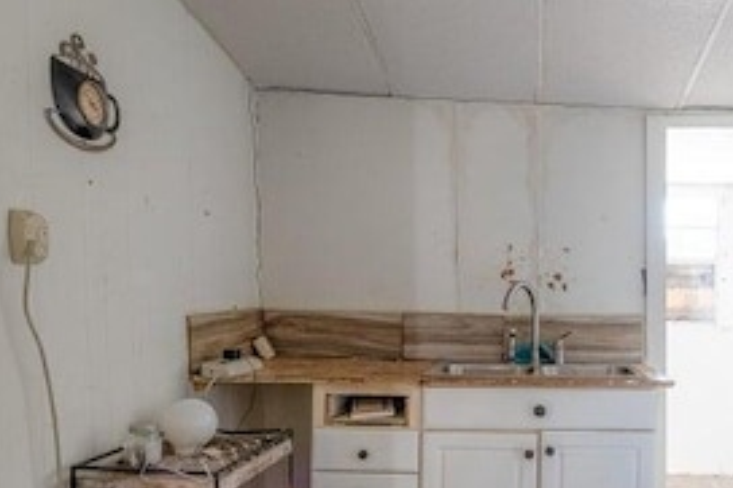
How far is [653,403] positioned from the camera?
7.33 ft

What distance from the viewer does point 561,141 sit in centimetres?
298

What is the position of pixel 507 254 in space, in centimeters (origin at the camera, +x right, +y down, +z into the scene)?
(65, 5, 299)

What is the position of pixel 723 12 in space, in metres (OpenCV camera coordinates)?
(1.21, -0.79, 2.16)

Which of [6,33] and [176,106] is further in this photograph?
[176,106]

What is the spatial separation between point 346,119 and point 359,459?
1490mm

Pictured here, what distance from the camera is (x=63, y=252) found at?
6.39 ft

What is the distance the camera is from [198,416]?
2.08m

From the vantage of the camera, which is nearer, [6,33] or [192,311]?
[6,33]

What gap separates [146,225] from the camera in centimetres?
234

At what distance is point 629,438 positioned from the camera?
224 centimetres

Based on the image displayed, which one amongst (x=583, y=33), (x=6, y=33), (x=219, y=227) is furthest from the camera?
(x=219, y=227)

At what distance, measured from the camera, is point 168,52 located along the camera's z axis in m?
2.53

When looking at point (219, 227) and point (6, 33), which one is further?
point (219, 227)

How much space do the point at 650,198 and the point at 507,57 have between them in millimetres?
893

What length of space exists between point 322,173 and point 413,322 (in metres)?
0.76

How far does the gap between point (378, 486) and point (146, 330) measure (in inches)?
36.4

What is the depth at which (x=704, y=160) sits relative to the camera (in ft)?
14.2

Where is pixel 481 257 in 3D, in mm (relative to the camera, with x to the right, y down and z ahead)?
(529, 66, 3020)

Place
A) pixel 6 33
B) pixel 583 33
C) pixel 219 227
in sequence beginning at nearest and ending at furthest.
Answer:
pixel 6 33, pixel 583 33, pixel 219 227

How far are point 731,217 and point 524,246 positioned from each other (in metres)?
2.30

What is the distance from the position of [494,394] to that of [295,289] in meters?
1.14

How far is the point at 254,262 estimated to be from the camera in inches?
124
